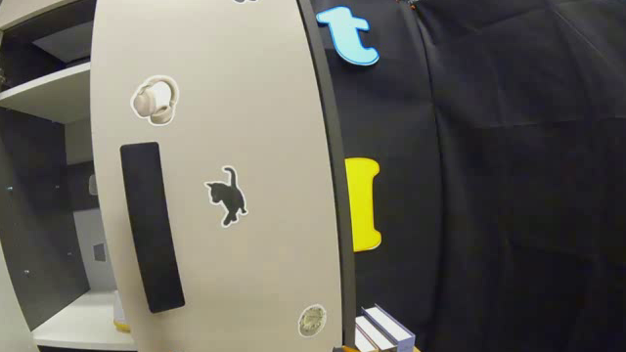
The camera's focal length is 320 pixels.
[request] Could you check if point [444, 341] is closer to the camera than 0.4 m? Answer yes or no.
[reply] No
[request] Checking: how far is the shoe cabinet seen at [51, 110] from my camera right now in m? Roughly is fine.
[reply] The photo places the shoe cabinet seen at [51, 110] at a depth of 0.42 m.
[request] Tell me: point [118, 54] or point [466, 88], which is nearer the camera?
[reply] In this photo, of point [118, 54] and point [466, 88], the one closer to the camera is point [118, 54].
[request] How far is it from the shoe cabinet seen at [51, 110] over to point [444, 341] in m? Roughly is fine.
[reply] A straight line from the shoe cabinet seen at [51, 110] to point [444, 341] would be 1.43 m long.
[request] which one closer to camera, point [436, 106] or point [301, 54]?
[reply] Checking point [436, 106] against point [301, 54], the one with less depth is point [301, 54].
[request] distance from camera to point [428, 22] in m? Roughly is fine.
[reply] The distance between the camera and point [428, 22] comes out to 1.00 m.
[request] What is the true 3D distance from point [466, 88] to point [436, 106] in m? Roughly is fine.
[reply] As the crow flies, point [466, 88] to point [436, 106] is 0.15 m.
[request] Measure point [428, 22] to point [118, 54], straight line. (Unit: m) Roughly is fine.
[reply] distance from point [428, 22] to point [118, 54] is roughly 1.13 m
